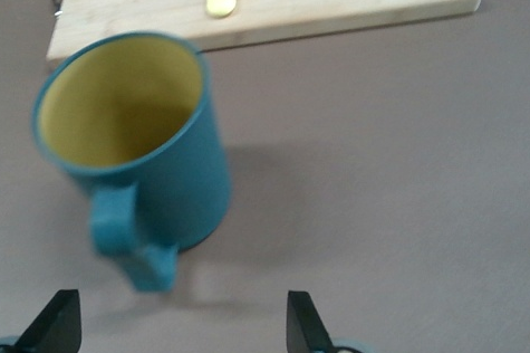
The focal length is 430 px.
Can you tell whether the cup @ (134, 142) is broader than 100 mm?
No.

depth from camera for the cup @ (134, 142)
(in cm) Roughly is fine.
27 cm.

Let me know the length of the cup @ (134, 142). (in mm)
120 mm.

